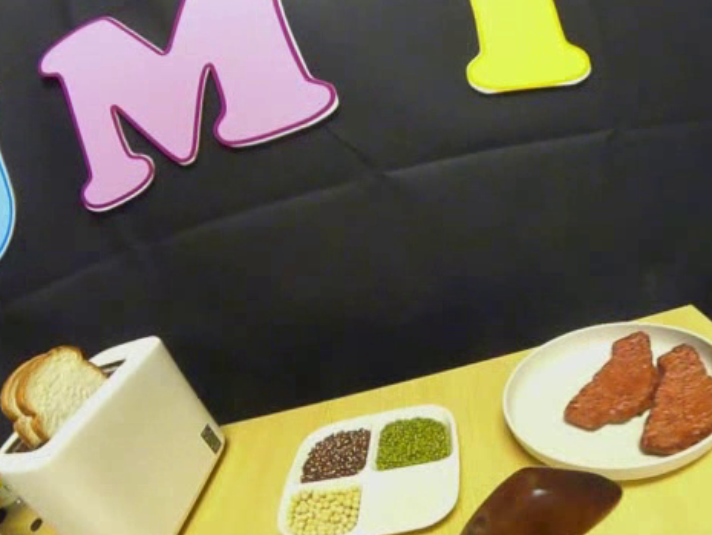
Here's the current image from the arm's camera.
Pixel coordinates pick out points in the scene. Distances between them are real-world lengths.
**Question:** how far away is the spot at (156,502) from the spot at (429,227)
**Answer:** About 17.7in

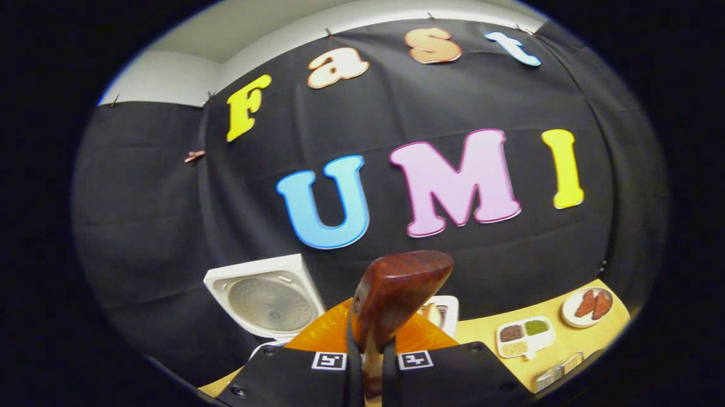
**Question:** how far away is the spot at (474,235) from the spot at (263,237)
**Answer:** About 28.6in

